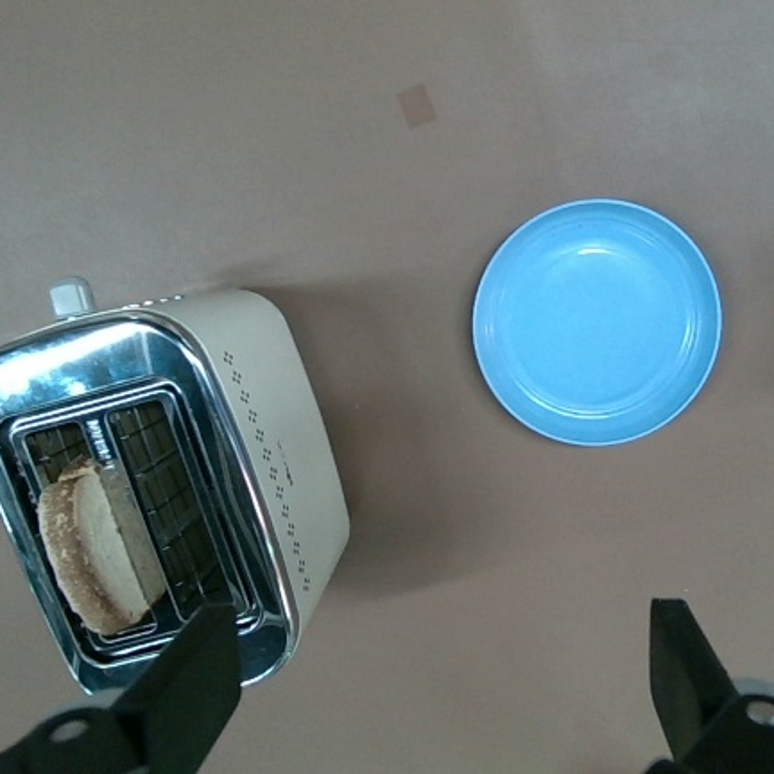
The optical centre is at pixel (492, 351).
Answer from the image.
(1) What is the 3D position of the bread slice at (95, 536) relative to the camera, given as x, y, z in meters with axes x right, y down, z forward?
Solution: [-0.223, 0.104, 0.386]
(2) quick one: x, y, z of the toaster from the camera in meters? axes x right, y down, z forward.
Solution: [-0.181, 0.024, 0.404]
